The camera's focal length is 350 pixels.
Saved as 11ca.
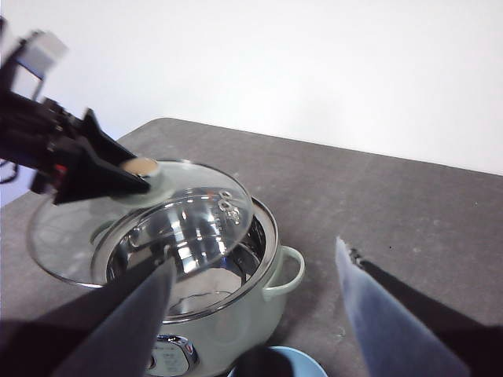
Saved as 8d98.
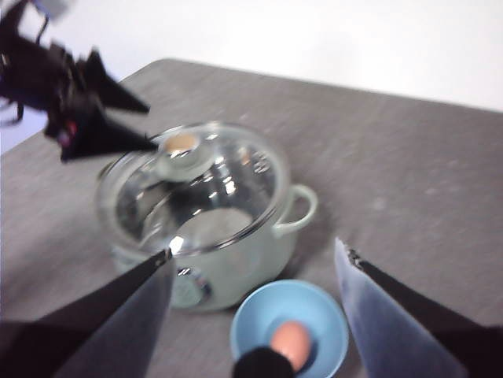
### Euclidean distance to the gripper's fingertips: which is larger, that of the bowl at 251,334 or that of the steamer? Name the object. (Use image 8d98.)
The bowl

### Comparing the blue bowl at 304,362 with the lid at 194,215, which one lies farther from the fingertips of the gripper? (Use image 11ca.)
The lid

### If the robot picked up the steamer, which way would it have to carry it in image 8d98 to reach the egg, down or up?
Down

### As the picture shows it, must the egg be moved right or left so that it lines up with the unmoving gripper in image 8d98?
Left

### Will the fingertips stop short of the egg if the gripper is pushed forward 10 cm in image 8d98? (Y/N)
Y

